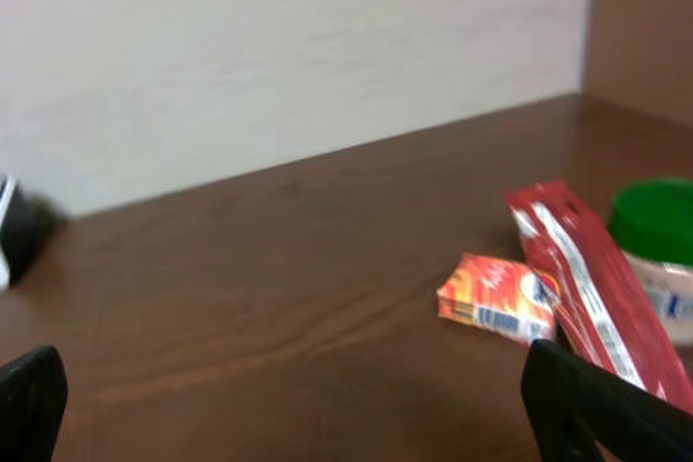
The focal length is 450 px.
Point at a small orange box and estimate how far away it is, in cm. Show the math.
Pixel: (495, 295)
Endpoints: (489, 329), (511, 261)
Size in pixels = √((511 - 489)² + (329 - 261)²) = 71 px
Real size ≈ 5.0 cm
Distance from the camera = focal length · real size / size in pixels = 450 · 5.0 / 71 = 31.7 cm
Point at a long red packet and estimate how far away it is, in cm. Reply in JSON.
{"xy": [591, 306], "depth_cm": 26.6}
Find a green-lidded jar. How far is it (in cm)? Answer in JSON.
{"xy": [679, 256], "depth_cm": 24.7}
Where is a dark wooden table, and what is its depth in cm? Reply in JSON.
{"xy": [264, 306], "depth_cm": 37.9}
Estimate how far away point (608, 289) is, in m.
0.264
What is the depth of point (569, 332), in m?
0.270
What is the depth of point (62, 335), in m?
0.391
